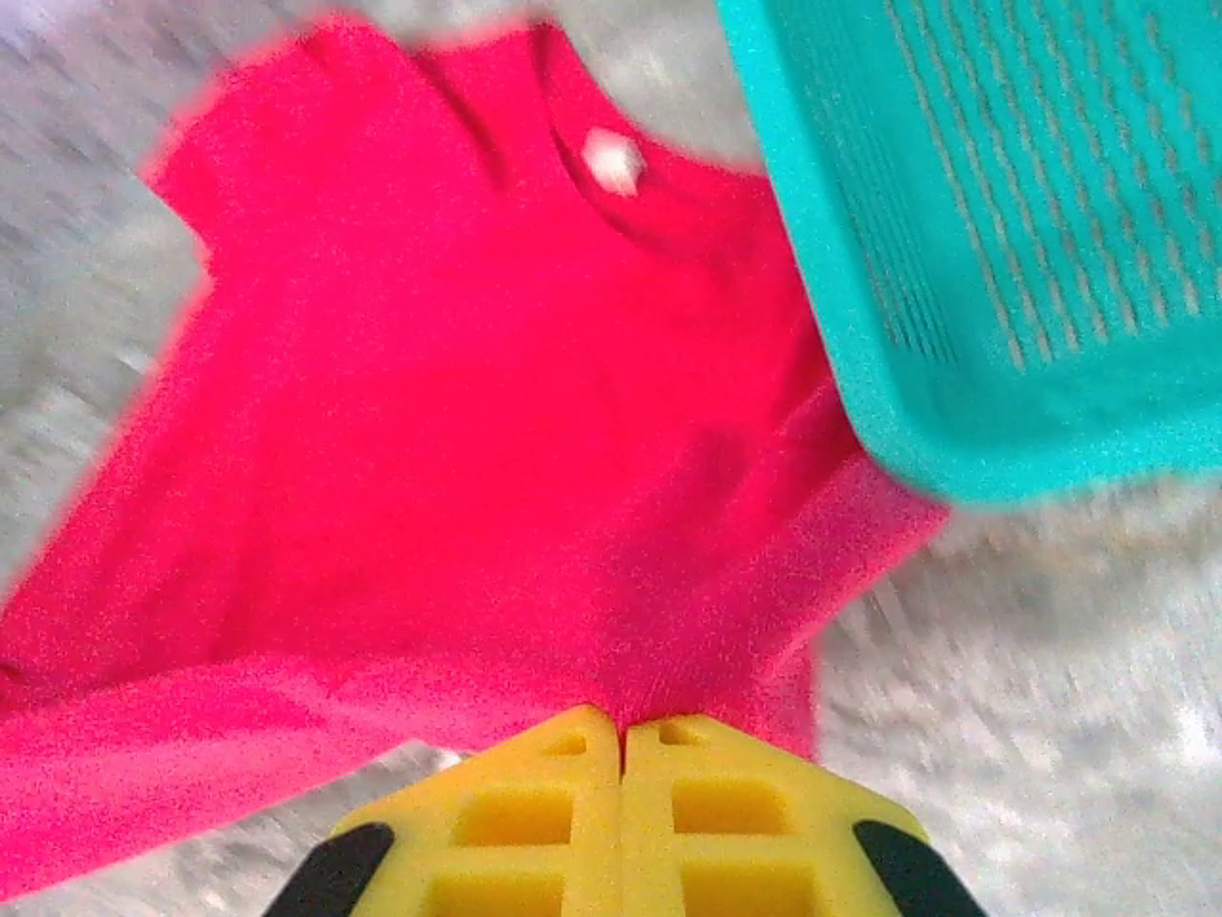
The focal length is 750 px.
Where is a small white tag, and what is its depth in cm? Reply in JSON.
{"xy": [611, 161], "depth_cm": 33.8}
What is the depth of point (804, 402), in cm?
29.0
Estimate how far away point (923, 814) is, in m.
0.271
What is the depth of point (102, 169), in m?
0.514
